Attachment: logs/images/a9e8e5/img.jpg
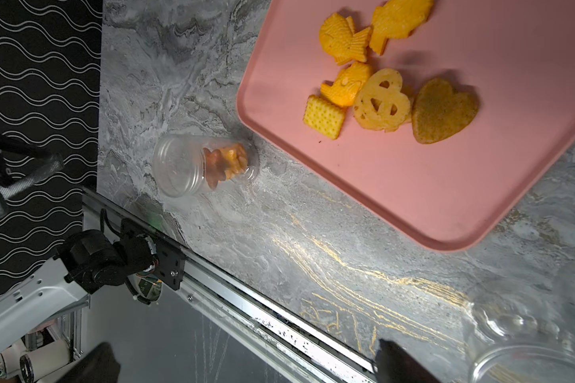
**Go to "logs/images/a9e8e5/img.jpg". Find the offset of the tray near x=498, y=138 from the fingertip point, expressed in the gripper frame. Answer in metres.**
0.209 meters right, 0.036 meters up, 0.164 meters forward

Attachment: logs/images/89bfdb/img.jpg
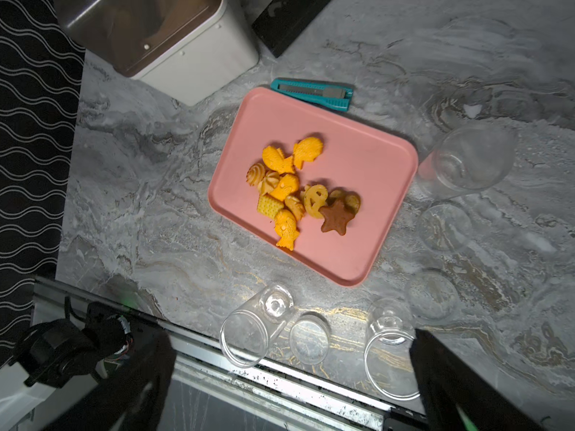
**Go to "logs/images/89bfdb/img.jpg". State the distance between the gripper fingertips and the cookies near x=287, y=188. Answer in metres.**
0.307 meters

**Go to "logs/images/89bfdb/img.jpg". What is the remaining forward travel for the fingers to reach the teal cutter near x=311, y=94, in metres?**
0.371 meters

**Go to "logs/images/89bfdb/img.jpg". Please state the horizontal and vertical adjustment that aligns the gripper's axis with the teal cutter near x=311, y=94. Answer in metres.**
0.023 meters right, 0.064 meters up

